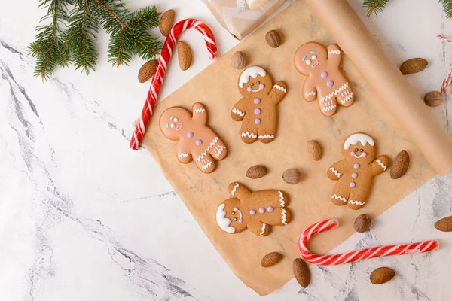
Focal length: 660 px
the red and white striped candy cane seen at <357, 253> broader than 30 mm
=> Yes
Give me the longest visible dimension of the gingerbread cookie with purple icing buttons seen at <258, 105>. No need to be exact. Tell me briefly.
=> I'd guess 71 mm.
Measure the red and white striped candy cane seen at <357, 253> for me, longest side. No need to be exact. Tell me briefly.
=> That's around 130 mm.
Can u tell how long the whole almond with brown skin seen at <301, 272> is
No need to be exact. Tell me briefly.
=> 28 mm or so.
